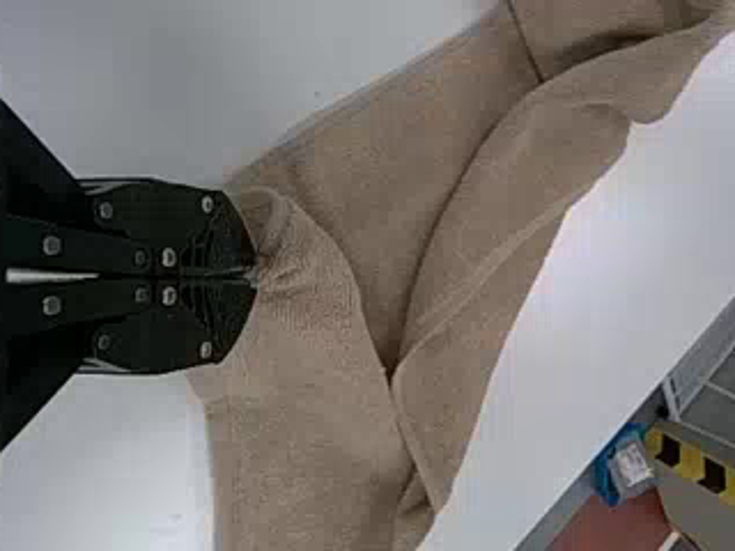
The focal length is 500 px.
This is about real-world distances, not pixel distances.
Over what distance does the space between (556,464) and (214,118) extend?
43.1cm

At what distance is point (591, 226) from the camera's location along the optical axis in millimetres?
418

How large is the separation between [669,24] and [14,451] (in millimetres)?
450

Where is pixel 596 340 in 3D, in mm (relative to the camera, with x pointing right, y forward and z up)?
(220, 458, -63)

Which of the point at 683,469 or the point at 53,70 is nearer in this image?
the point at 53,70

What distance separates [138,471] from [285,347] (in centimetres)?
10.8

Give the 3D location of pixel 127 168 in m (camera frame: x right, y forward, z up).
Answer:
(-0.117, 0.259, 0.053)

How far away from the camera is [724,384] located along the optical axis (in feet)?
6.717

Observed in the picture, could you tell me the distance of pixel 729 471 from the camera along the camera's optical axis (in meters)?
1.782

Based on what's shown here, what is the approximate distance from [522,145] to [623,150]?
10.5cm

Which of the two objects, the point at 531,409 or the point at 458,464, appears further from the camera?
the point at 531,409

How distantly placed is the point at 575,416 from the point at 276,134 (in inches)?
15.11

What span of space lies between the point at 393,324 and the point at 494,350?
87 millimetres

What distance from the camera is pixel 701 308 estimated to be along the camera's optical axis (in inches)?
20.97

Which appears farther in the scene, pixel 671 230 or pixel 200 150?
pixel 671 230

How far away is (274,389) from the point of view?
0.312 m

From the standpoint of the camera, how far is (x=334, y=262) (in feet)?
0.937

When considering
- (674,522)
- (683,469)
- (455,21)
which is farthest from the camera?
(674,522)

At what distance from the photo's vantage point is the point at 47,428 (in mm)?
272

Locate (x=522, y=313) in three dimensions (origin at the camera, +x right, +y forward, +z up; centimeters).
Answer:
(13.0, 40.5, -3.2)

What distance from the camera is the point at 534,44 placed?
0.332 meters

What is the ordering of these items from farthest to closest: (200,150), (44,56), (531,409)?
(531,409), (200,150), (44,56)

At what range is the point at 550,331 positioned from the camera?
16.75 inches
